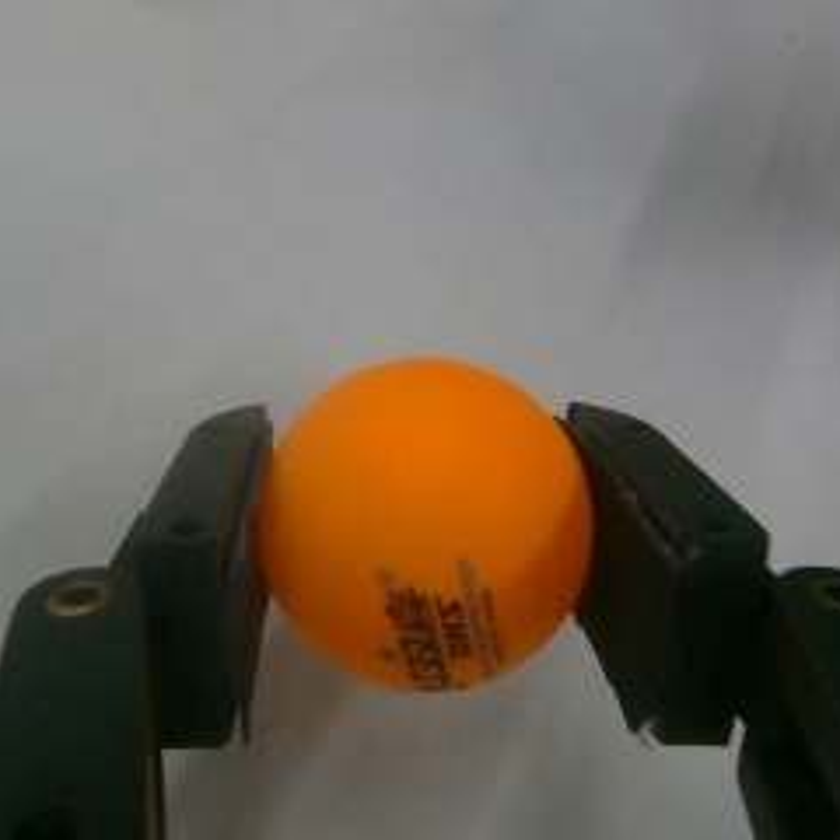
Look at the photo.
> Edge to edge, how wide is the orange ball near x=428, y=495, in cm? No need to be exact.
Close to 3 centimetres.
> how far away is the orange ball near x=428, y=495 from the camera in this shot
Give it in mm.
Depth: 67 millimetres.
